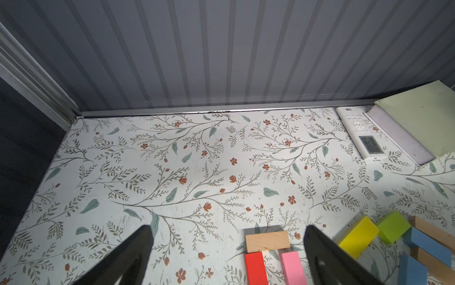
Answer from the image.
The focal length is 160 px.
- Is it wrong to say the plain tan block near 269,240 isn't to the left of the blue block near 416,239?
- Yes.
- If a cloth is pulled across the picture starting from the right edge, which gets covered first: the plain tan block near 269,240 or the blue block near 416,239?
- The blue block.
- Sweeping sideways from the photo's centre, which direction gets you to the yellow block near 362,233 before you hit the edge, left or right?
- Right.
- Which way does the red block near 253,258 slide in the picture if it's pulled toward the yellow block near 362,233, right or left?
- Right.
